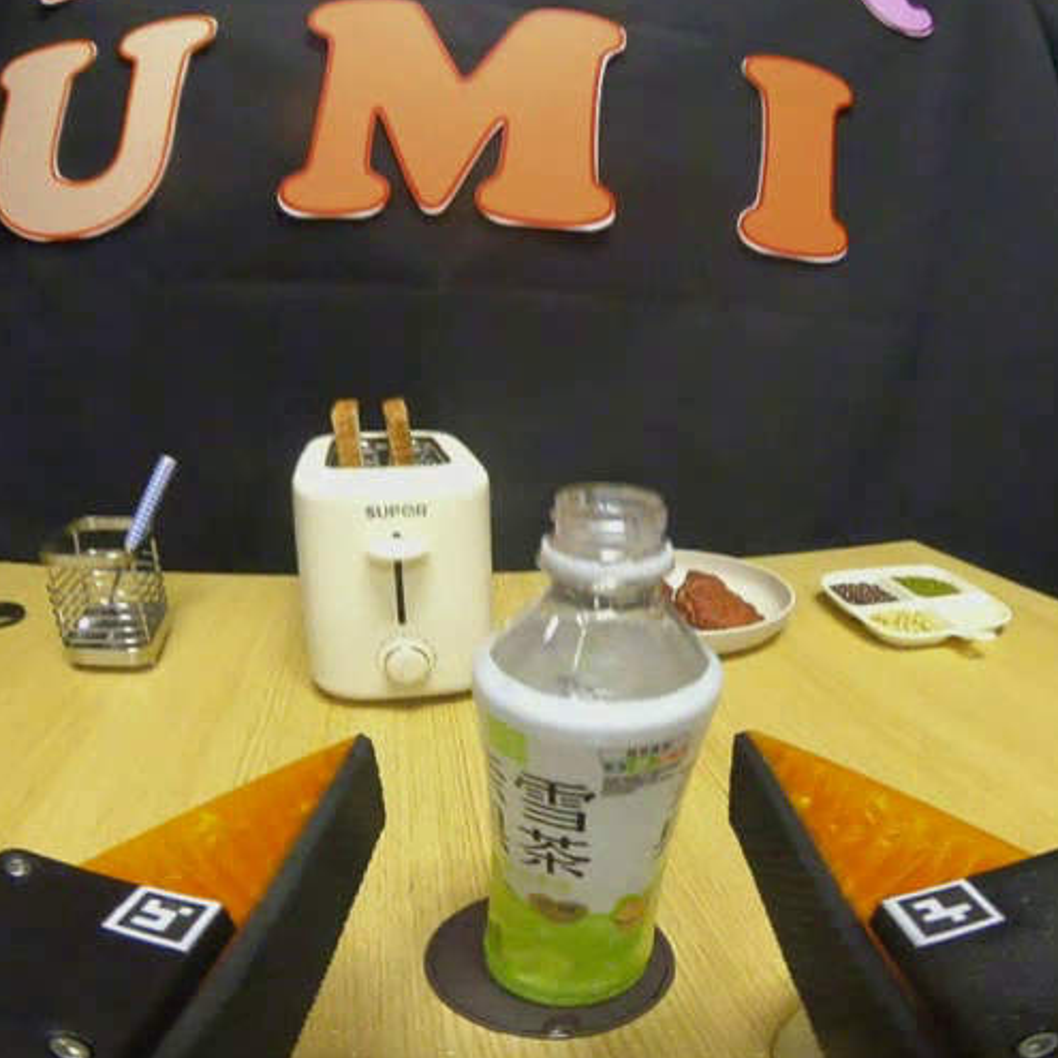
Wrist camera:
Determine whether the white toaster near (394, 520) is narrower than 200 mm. Yes.
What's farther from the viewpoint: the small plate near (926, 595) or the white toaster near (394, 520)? The small plate.
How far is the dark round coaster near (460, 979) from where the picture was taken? Approximately 16.1 cm.
